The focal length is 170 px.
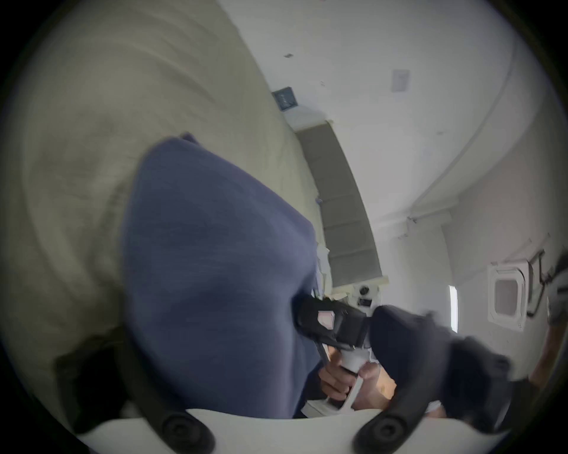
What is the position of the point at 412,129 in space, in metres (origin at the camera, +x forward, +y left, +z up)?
(1.190, -1.314, 1.007)

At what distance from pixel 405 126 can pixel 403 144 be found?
0.288 meters

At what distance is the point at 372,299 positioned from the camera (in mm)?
196

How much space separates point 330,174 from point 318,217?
1.105ft

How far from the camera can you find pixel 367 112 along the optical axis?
1065 mm

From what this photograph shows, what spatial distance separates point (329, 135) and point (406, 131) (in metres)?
0.987

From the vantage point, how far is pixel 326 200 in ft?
3.116

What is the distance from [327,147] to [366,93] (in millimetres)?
568

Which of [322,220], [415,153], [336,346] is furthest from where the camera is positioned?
[415,153]

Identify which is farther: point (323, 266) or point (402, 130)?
point (402, 130)

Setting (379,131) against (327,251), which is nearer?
(327,251)

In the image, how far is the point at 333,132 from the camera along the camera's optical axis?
1.071m

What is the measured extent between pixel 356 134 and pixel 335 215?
0.957 meters

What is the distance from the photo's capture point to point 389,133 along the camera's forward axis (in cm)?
127.4

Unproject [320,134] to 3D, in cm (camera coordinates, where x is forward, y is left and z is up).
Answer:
(108.7, -26.6, 68.3)

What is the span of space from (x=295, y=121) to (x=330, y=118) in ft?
0.944

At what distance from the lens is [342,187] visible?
948 millimetres

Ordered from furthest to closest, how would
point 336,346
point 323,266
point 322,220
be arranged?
1. point 322,220
2. point 323,266
3. point 336,346

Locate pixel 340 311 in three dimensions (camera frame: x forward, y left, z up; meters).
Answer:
(0.149, -0.056, -0.084)

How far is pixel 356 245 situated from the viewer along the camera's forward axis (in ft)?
2.824

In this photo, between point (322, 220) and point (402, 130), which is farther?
point (402, 130)

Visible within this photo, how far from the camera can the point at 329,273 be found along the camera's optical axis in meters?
0.834

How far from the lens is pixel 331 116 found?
3.632 ft
